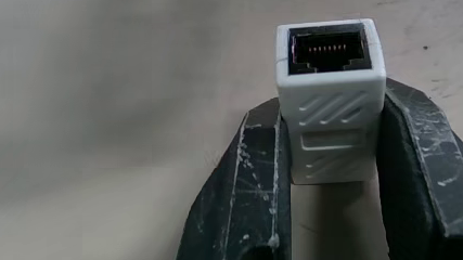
Looking at this picture, how long is the white coupler? [millimetres]
=> 36 mm
Determine the physical width of the white coupler. [millimetres]
=> 19 mm
